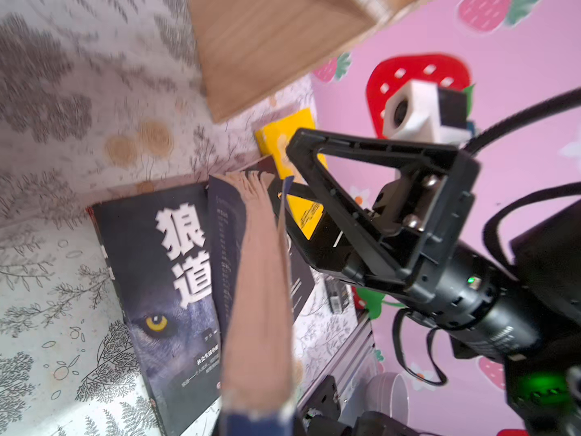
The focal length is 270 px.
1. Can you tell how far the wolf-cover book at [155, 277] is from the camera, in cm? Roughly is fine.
23 centimeters
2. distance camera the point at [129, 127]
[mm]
246 millimeters
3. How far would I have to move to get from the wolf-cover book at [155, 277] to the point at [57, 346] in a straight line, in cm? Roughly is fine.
8 centimeters
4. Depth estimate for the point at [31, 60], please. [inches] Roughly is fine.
8 inches
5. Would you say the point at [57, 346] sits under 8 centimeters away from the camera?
no
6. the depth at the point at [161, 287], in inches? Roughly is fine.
9 inches
